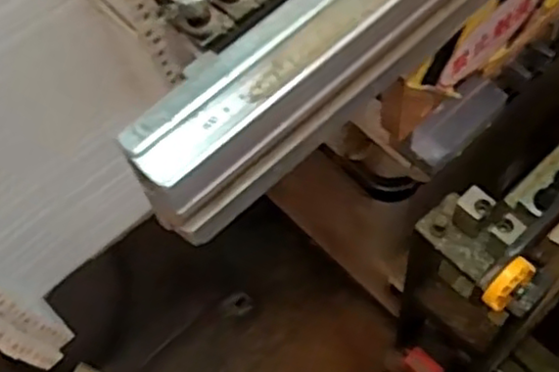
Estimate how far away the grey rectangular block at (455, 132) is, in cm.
57.9
